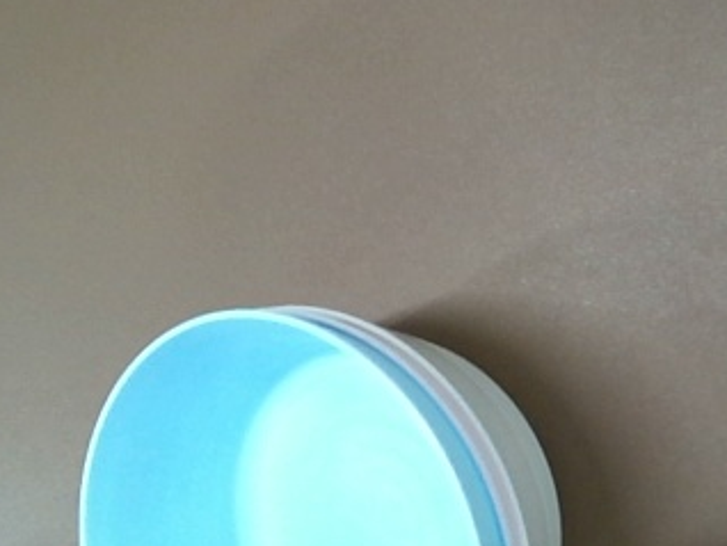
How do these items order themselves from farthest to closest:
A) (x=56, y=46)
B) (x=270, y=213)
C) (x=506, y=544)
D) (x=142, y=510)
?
(x=56, y=46), (x=270, y=213), (x=142, y=510), (x=506, y=544)

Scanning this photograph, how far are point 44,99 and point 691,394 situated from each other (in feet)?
0.839

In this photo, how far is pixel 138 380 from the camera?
8.52 inches

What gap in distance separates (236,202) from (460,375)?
114mm

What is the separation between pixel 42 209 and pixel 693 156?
9.48 inches

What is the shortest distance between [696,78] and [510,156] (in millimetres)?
52

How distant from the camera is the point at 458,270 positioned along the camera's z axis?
0.800 ft

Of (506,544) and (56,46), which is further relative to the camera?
(56,46)

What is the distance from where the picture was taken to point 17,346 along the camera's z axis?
1.165 feet

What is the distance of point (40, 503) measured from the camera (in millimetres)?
345

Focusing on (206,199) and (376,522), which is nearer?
(376,522)

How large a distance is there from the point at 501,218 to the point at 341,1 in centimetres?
8.3

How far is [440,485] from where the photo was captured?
0.222 m

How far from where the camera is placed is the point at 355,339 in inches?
7.28

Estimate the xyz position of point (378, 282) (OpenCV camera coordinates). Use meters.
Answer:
(0.005, 0.003, 0.259)

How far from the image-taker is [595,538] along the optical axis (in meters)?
0.220

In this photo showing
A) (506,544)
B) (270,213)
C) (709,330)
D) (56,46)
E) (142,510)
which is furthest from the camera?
(56,46)

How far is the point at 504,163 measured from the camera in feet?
0.774

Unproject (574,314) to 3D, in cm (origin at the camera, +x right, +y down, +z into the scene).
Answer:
(5.5, 1.1, 22.4)

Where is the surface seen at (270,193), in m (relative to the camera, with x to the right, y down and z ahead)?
(-0.027, -0.024, 0.282)

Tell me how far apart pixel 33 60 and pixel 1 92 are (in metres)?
0.022

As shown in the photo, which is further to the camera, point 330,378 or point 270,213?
point 270,213

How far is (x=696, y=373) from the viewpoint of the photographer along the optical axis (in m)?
0.206
